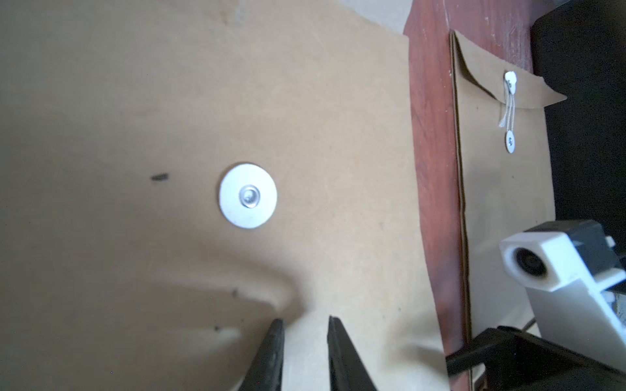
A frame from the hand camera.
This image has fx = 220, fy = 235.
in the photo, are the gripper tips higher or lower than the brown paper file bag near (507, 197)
The gripper tips are lower in the photo.
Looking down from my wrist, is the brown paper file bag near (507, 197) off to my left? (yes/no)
no
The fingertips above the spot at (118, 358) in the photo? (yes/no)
Yes.
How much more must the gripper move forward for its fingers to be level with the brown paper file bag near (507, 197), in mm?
It's 153 millimeters.
